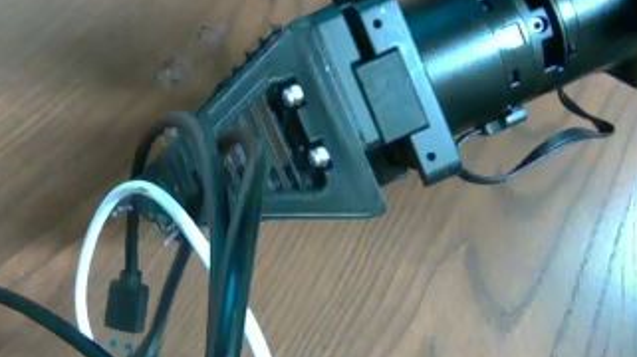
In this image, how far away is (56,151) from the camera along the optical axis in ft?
1.189

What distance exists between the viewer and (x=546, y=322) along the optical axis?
409mm

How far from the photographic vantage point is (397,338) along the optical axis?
36.6 cm

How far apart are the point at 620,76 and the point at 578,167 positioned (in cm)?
25.9

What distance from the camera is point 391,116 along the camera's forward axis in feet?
0.675

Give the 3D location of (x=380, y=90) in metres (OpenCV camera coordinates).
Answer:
(0.018, -0.027, 0.204)

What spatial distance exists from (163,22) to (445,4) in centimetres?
28.2

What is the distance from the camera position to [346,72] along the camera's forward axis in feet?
0.654

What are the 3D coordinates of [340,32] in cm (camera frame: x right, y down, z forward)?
(0.6, -4.4, 19.9)

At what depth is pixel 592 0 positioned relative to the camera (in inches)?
9.27

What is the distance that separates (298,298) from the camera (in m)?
0.359

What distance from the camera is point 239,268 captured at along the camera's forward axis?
0.302 feet

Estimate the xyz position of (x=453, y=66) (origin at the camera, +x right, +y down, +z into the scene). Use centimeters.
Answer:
(4.5, -3.8, 23.0)

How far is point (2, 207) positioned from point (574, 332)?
0.341 metres

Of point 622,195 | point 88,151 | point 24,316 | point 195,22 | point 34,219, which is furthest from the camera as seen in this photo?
point 622,195

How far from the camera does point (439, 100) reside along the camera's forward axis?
0.231 meters

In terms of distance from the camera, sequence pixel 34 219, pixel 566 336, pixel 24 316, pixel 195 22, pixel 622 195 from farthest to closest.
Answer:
pixel 622 195 > pixel 195 22 > pixel 566 336 > pixel 34 219 > pixel 24 316

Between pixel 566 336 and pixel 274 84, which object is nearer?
pixel 274 84

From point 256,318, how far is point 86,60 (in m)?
0.210

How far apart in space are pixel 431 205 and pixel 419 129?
9.27 inches

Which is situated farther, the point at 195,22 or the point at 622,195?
the point at 622,195

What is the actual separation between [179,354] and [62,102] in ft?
0.588

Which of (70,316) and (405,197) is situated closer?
(70,316)
